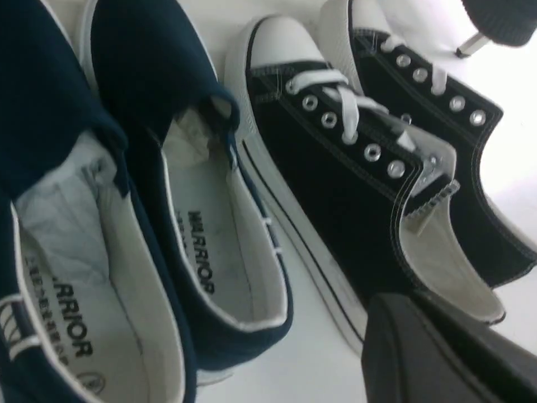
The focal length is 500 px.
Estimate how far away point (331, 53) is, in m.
0.406
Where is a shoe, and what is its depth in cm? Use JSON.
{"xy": [355, 189], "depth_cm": 32.3}
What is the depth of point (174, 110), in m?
0.268
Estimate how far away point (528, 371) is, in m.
0.088
